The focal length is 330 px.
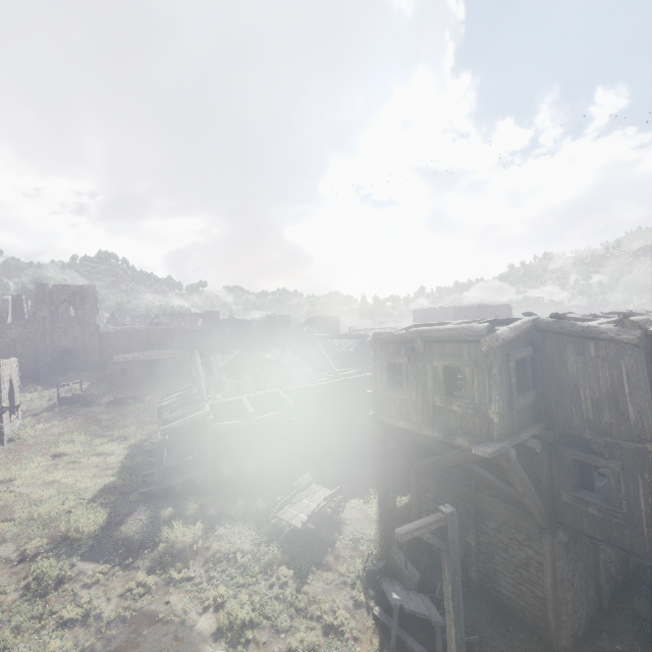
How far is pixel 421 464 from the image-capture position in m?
12.3

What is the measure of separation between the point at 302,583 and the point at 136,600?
5.25 meters

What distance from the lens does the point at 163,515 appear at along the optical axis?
13898 mm

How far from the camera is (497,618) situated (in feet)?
33.1

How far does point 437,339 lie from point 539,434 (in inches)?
149

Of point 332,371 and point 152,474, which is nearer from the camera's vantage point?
point 152,474

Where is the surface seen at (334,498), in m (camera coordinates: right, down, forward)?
(0.40, 7.95, 15.01)

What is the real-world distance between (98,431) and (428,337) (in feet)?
89.6

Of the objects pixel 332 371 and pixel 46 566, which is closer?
pixel 46 566

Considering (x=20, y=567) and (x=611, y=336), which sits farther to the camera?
(x=20, y=567)

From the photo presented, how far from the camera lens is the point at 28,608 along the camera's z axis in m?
9.82

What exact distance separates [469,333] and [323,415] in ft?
49.0

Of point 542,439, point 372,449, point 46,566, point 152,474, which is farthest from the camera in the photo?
point 372,449

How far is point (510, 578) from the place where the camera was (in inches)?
400

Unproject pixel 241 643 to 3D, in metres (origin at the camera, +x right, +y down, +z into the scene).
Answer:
(-2.33, 8.78, 9.02)

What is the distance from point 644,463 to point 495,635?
6.60m

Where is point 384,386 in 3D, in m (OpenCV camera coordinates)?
(2.10, 2.17, 11.66)

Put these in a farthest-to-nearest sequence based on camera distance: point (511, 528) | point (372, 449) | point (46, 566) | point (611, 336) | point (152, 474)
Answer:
point (372, 449) > point (152, 474) > point (46, 566) > point (511, 528) > point (611, 336)

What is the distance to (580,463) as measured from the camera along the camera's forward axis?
420 inches

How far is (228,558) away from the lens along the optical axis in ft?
40.0

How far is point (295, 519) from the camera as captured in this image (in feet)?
43.9

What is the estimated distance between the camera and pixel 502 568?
10359mm

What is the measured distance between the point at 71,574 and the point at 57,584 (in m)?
0.46
